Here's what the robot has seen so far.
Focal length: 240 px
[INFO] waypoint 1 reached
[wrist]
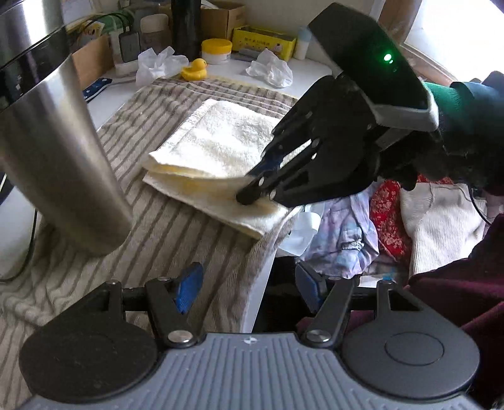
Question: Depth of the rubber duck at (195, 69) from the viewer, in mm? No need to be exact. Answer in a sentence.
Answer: I'd say 373 mm.

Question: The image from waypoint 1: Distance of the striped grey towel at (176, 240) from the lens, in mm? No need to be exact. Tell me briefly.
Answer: 230 mm, roughly.

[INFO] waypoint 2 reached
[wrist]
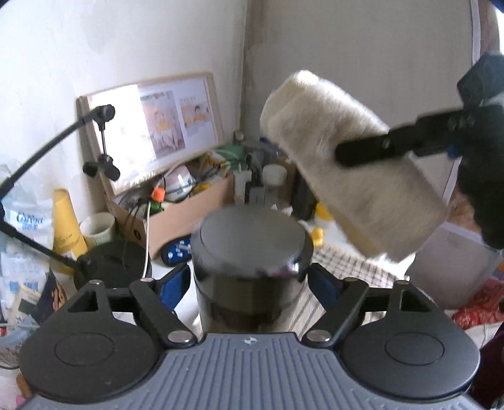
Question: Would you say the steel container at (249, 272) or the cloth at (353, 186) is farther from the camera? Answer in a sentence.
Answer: The cloth is farther.

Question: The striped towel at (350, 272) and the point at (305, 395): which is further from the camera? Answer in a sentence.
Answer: It's the striped towel at (350, 272).

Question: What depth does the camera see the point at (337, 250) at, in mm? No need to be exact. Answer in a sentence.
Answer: It's 502 mm away.

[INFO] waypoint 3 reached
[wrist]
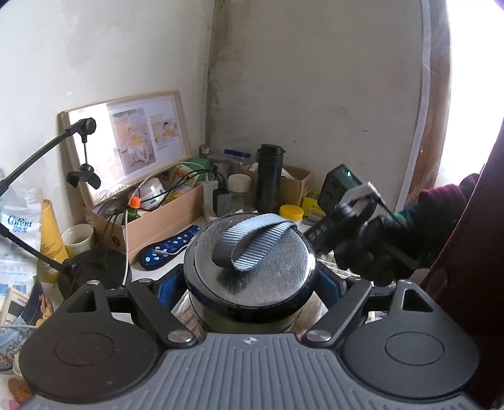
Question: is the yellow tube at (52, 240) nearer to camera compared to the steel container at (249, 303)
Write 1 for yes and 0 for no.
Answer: 0

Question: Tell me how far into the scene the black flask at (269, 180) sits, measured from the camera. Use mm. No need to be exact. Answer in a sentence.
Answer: The black flask at (269, 180) sits about 606 mm away.

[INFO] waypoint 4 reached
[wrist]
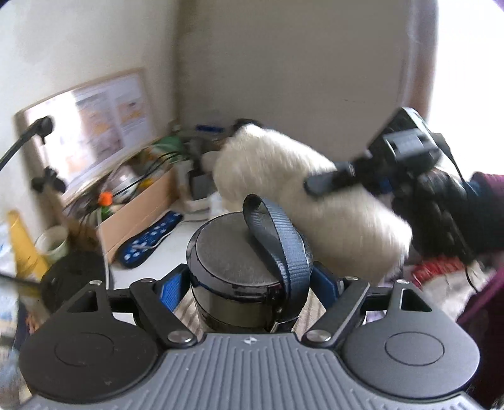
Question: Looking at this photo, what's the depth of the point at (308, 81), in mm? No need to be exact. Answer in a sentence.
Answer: I'd estimate 578 mm.

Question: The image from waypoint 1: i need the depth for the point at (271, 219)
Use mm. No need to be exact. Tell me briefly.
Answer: Somewhere near 232 mm.

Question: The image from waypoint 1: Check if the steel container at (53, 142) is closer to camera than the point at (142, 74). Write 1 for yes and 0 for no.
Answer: 1

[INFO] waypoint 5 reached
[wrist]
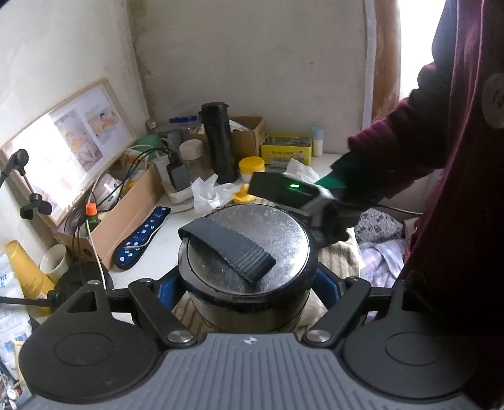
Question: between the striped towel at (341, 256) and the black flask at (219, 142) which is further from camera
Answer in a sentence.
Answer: That's the black flask.

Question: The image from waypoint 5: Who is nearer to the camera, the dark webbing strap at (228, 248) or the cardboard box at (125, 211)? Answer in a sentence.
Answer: The dark webbing strap sits closer.

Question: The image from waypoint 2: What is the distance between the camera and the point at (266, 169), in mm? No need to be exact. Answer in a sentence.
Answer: It's roughly 622 mm from the lens.

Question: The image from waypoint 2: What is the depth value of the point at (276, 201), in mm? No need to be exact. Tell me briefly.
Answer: Depth: 616 mm.

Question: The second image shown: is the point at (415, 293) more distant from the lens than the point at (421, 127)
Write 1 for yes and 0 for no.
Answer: 0

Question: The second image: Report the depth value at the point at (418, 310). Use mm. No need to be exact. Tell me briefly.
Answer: Close to 66 mm.

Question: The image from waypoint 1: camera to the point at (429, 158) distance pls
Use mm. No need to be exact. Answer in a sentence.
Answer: It's about 133 mm away.

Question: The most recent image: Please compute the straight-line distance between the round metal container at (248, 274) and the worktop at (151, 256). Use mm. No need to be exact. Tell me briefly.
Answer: About 414 mm, straight-line.

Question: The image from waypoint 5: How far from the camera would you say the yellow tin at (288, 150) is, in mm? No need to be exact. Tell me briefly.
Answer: Roughly 618 mm from the viewpoint.

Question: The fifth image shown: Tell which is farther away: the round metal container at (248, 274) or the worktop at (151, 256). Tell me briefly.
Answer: The worktop, I'd say.

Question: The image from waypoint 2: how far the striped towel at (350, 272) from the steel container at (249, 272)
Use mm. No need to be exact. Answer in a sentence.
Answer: I get 403 mm.

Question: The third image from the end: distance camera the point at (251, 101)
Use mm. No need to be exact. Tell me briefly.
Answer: Around 740 mm.

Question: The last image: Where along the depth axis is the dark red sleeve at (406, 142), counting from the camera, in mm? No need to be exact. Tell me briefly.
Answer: Around 260 mm.

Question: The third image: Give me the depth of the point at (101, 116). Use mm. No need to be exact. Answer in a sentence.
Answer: The point at (101, 116) sits about 444 mm away.

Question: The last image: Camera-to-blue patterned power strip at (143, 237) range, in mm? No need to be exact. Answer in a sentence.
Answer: The blue patterned power strip at (143, 237) sits about 483 mm away.

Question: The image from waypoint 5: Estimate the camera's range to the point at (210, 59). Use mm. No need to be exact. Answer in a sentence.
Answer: I'd say 588 mm.

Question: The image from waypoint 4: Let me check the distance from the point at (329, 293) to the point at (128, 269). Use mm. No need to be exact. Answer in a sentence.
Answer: My estimate is 414 mm.

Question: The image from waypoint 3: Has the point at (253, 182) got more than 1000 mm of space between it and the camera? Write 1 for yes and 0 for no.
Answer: 0

